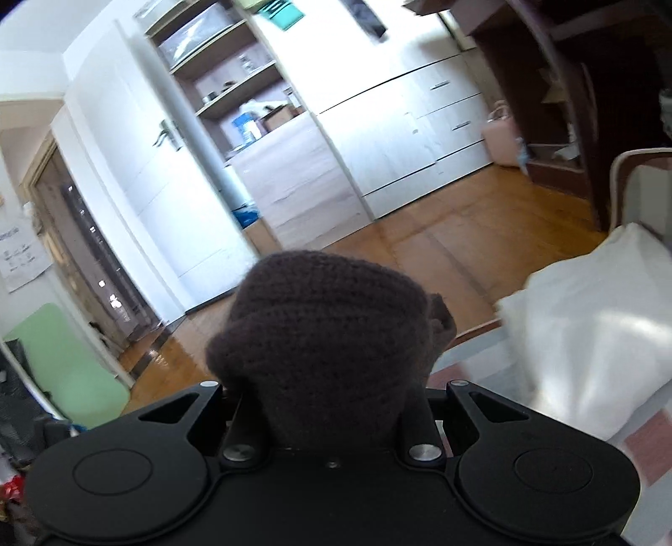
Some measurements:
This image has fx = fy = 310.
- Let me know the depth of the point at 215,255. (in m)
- 1.73 m
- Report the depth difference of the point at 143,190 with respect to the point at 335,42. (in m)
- 0.45 m
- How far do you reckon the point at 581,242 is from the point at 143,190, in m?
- 2.06 m
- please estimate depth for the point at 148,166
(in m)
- 1.54 m
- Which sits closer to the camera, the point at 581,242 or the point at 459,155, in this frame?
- The point at 581,242
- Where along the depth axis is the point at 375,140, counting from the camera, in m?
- 1.36 m
